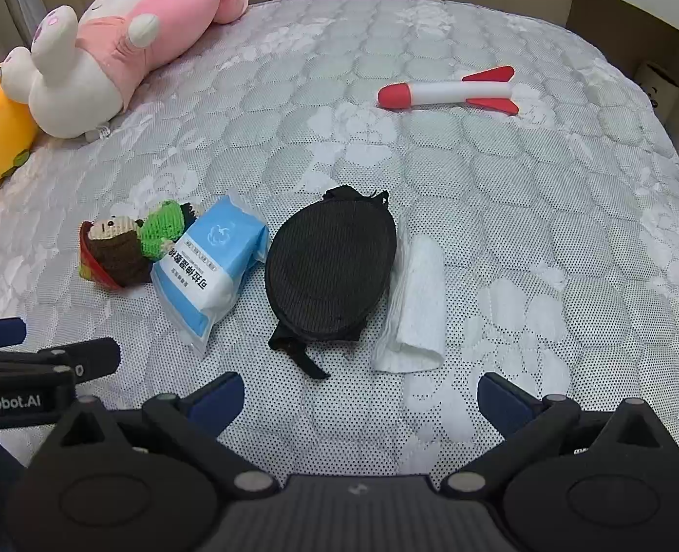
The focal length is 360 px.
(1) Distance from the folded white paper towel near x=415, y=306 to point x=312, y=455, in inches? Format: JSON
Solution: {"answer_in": 4.8}
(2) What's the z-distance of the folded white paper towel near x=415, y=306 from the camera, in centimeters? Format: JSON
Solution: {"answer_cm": 23.3}
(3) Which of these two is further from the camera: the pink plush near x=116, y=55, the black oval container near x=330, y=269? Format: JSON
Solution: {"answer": "pink plush"}
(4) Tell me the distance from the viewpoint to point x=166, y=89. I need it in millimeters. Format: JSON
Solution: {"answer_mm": 471}
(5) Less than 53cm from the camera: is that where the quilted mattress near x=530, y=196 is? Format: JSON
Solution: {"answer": true}
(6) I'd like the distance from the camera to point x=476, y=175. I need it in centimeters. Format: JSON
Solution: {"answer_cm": 33.4}
